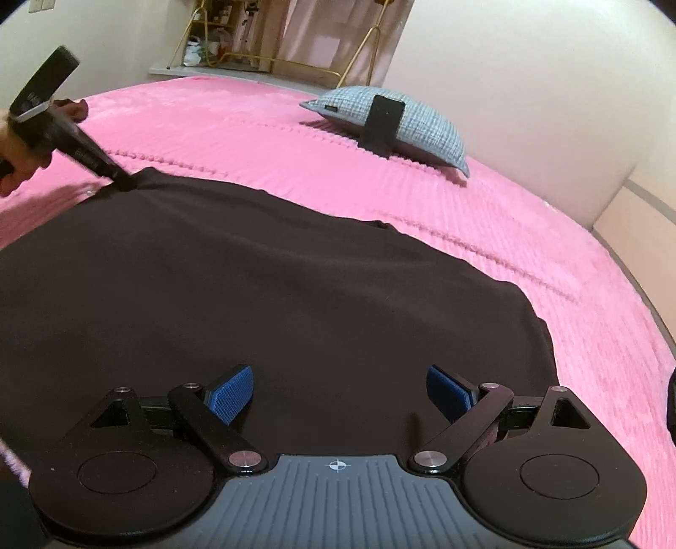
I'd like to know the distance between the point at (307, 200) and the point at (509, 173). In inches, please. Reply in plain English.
That's roughly 45.3 in.

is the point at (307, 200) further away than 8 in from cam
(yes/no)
yes

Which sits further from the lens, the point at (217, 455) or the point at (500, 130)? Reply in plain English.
My answer is the point at (500, 130).

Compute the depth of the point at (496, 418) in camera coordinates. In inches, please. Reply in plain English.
Approximately 2.9 in.

